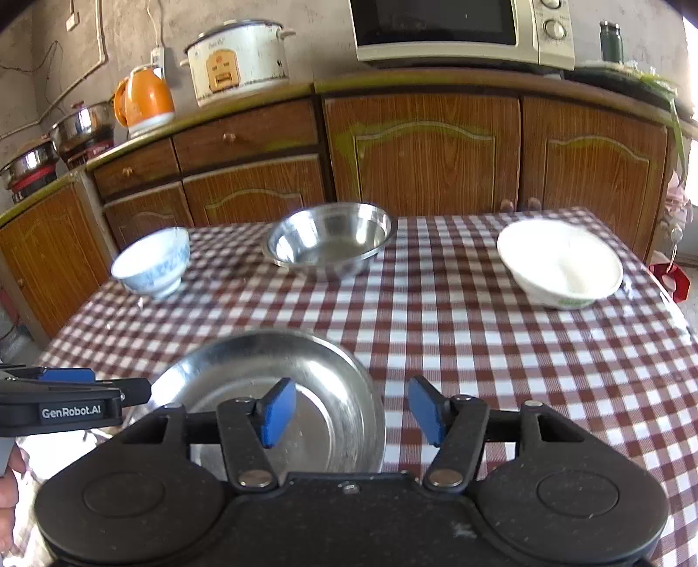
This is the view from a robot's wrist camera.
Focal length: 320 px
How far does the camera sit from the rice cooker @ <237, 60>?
0.582 m
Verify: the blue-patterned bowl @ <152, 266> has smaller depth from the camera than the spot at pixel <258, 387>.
no
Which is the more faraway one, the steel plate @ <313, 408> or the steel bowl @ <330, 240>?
the steel bowl
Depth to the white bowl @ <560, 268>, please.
0.334 m
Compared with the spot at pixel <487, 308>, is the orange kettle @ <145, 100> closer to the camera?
no
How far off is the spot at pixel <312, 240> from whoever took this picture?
0.433 m
